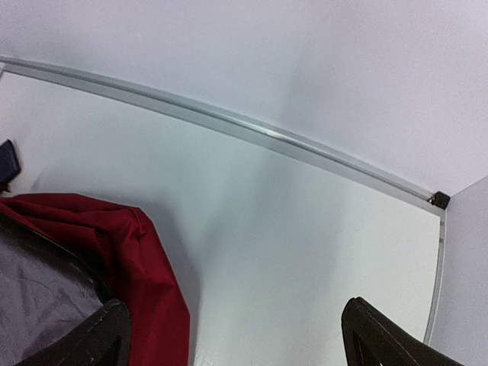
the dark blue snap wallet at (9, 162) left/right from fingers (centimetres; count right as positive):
-34.1
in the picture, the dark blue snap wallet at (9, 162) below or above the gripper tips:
above
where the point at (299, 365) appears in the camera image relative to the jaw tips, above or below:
below
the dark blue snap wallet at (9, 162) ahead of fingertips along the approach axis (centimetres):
21.0
